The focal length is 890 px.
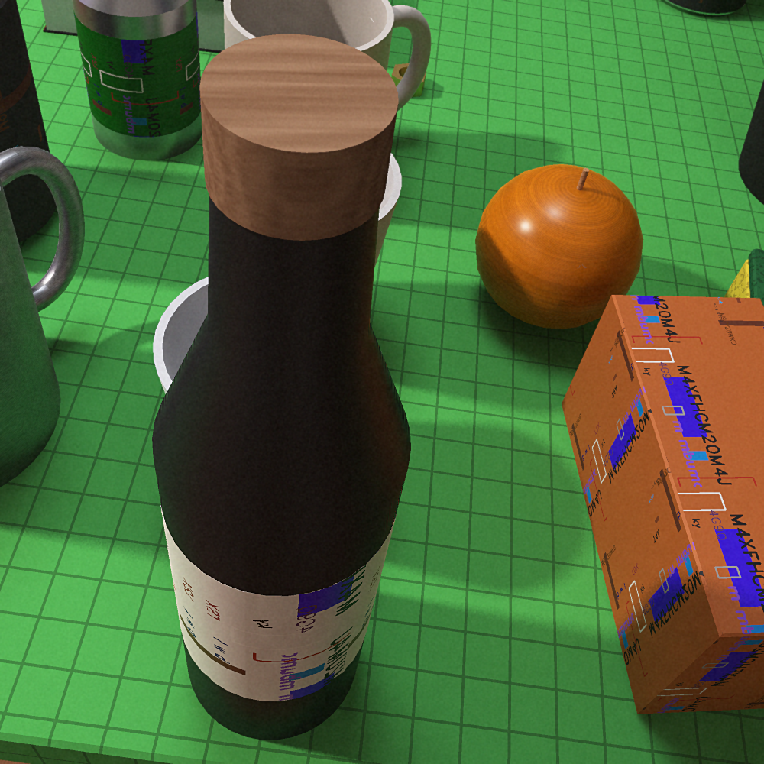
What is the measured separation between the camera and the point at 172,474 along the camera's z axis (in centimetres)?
19.2

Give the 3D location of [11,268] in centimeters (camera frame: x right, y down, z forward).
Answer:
(-12.3, -3.8, 29.5)

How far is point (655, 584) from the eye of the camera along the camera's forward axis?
11.97 inches

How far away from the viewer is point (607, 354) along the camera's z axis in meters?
0.347

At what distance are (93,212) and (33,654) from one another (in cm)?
22.4

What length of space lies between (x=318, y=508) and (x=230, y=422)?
0.089 feet

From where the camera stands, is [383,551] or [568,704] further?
[568,704]

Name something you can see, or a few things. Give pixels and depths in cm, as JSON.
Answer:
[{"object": "box", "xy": [678, 493], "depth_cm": 29.0}]

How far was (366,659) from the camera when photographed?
0.319 meters

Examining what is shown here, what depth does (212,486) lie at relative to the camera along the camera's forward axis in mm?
184

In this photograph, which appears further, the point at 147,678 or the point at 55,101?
the point at 55,101

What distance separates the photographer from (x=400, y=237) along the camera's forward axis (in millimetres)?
455

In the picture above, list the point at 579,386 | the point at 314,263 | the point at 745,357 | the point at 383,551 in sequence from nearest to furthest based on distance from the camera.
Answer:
the point at 314,263 < the point at 383,551 < the point at 745,357 < the point at 579,386

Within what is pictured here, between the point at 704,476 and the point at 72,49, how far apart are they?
1.411 ft

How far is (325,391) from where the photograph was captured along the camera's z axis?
0.560 feet

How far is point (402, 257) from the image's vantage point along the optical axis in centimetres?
44.6

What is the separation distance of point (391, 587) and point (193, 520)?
0.522 feet

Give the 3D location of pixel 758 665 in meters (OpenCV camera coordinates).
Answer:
(0.120, 0.091, 0.285)
